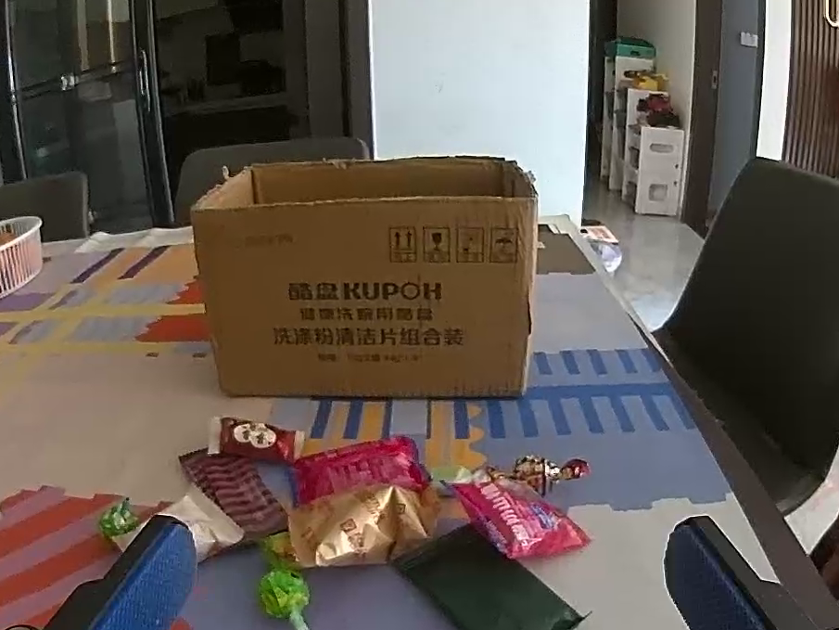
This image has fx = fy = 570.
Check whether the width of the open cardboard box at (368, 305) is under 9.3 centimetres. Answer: No
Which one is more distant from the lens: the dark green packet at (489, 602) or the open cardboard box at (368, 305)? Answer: open cardboard box
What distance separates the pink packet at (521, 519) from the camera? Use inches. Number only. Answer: 10.7
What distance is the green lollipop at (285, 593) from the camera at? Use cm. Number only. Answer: 24.6
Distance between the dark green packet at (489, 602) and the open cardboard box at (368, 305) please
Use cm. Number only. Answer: 21.2
